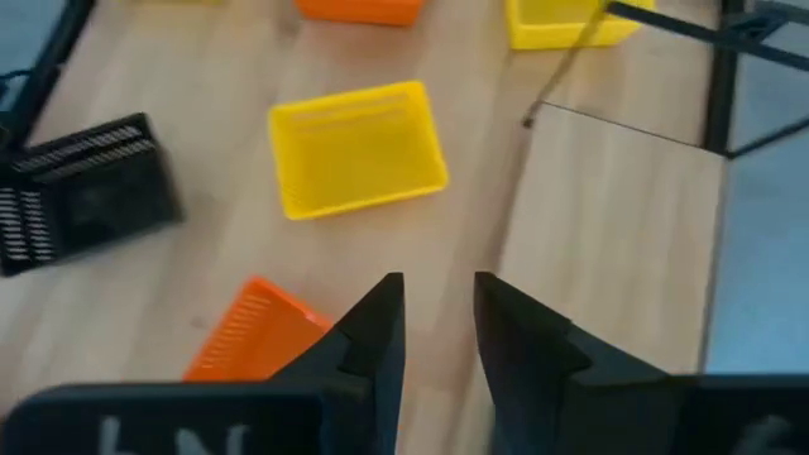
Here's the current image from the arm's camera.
(1) tell me up or down in the wrist image to point at the orange basket at x=271, y=327
Reply in plain English.
Solution: The gripper, to aim squarely at the orange basket at x=271, y=327, must move in the image down.
(2) How far must I push the gripper forward so the fingertips line up with the orange basket at x=271, y=327? Roughly is fine. Reply in plain English.
Solution: To be level with the orange basket at x=271, y=327, the gripper must still advance 249 millimeters.
(3) Where is the orange basket at x=271, y=327 left-right relative to the gripper fingers, and how far? Roughly is fine. Reply in plain English.
Solution: Compared with the fingertips, the orange basket at x=271, y=327 sits off to the side by 144 millimeters left.
(4) What is the remaining forward travel for the fingers to reach the yellow basket at x=355, y=139? Roughly is fine. Reply in plain English.
Solution: The remaining forward travel before the fingers are even with the yellow basket at x=355, y=139 is 358 millimeters.
